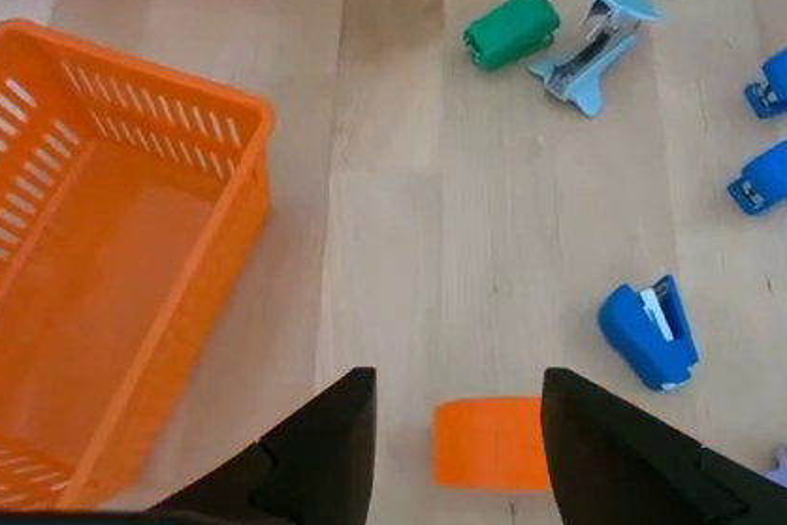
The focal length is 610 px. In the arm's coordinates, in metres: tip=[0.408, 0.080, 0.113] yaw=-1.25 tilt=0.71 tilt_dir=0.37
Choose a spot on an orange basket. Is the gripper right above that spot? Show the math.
Orange basket: at (12, 302)
Spot straight below the gripper: (449, 439)
Error right in the picture ≈ -0.173 m
Error up in the picture ≈ 0.061 m
Picture right, in the arm's axes = (cos(yaw), sin(yaw)) = (cos(-1.25), sin(-1.25)) = (0.315, -0.949)
Picture up, in the arm's axes = (-sin(yaw), cos(yaw)) = (0.949, 0.315)
Move = error right × picture right + error up × picture up = -0.173 × (0.315, -0.949) + 0.061 × (0.949, 0.315) = (0.003, 0.183) m
New position = tip + move = (0.408, 0.080) + (0.003, 0.183) = (0.411, 0.263) m
Length of the move = √(0.003² + 0.183²) = 0.183 m
Lined up (within 0.02 m)? 0.183 ≥ 0.02, so no
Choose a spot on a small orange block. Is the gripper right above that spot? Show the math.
Small orange block: at (490, 452)
Spot straight below the gripper: (449, 439)
Error right in the picture ≈ 0.010 m
Error up in the picture ≈ -0.004 m
Picture right, in the arm's axes = (cos(yaw), sin(yaw)) = (cos(-1.25), sin(-1.25)) = (0.315, -0.949)
Picture up, in the arm's axes = (-sin(yaw), cos(yaw)) = (0.949, 0.315)
Move = error right × picture right + error up × picture up = 0.010 × (0.315, -0.949) + (-0.004) × (0.949, 0.315) = (-0.001, -0.011) m
New position = tip + move = (0.408, 0.080) + (-0.001, -0.011) = (0.407, 0.069) m
Length of the move = √((-0.001)² + (-0.011)²) = 0.011 m
Lined up (within 0.02 m)? 0.011 < 0.02, so yes
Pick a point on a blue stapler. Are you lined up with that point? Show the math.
Blue stapler: at (641, 318)
Spot straight below the gripper: (449, 439)
Error right in the picture ≈ 0.070 m
Error up in the picture ≈ 0.045 m
Picture right, in the arm's axes = (cos(yaw), sin(yaw)) = (cos(-1.25), sin(-1.25)) = (0.315, -0.949)
Picture up, in the arm's axes = (-sin(yaw), cos(yaw)) = (0.949, 0.315)
Move = error right × picture right + error up × picture up = 0.070 × (0.315, -0.949) + 0.045 × (0.949, 0.315) = (0.065, -0.052) m
New position = tip + move = (0.408, 0.080) + (0.065, -0.052) = (0.473, 0.028) m
Length of the move = √(0.065² + (-0.052)²) = 0.083 m
Lined up (within 0.02 m)? 0.083 ≥ 0.02, so no
